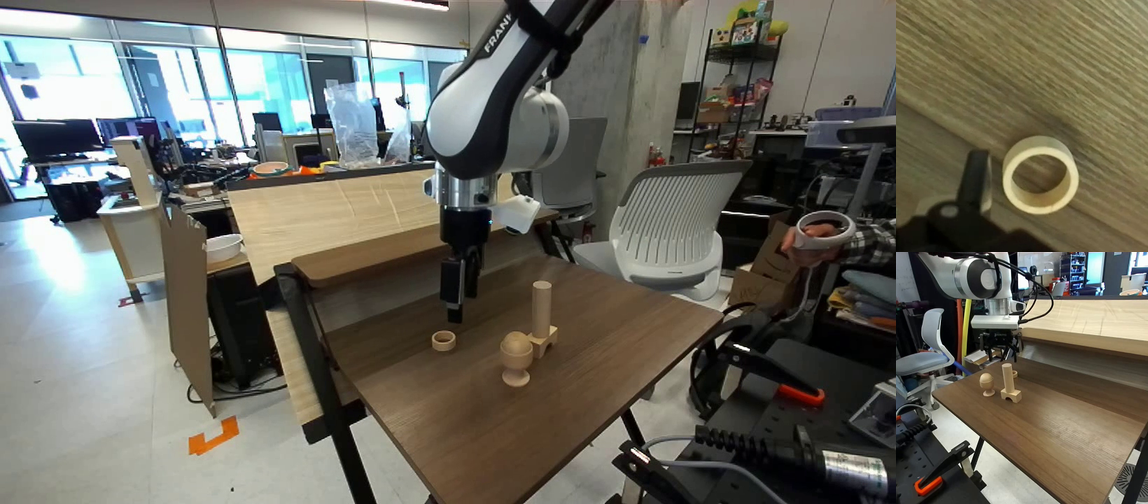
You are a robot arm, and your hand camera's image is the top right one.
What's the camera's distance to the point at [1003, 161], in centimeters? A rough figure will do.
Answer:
about 25 cm
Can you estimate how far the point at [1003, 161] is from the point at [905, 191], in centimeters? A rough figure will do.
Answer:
about 6 cm
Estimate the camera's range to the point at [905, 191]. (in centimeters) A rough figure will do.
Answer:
about 26 cm
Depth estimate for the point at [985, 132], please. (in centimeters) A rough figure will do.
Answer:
about 25 cm
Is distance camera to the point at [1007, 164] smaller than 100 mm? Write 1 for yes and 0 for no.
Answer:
0
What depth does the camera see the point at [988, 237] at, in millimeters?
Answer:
about 103 mm
